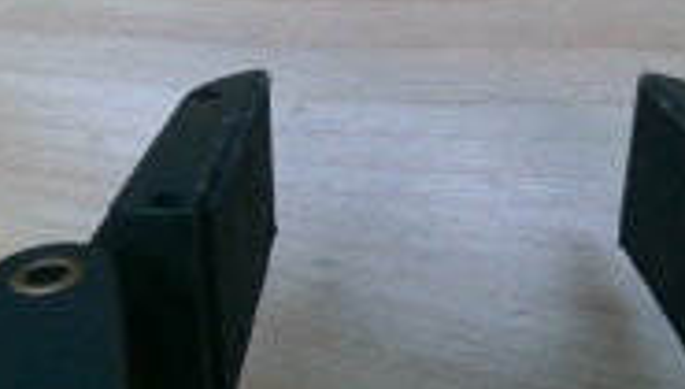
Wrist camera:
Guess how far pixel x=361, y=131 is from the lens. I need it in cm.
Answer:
Approximately 13.1 centimeters.
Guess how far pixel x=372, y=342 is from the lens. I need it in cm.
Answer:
Approximately 11.8 centimeters.
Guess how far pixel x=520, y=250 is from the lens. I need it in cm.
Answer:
Approximately 12.1 centimeters.
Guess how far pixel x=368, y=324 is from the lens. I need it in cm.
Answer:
Approximately 11.9 centimeters.
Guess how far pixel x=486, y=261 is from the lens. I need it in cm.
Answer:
Approximately 12.1 centimeters.
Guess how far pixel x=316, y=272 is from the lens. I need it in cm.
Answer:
Approximately 12.2 centimeters.
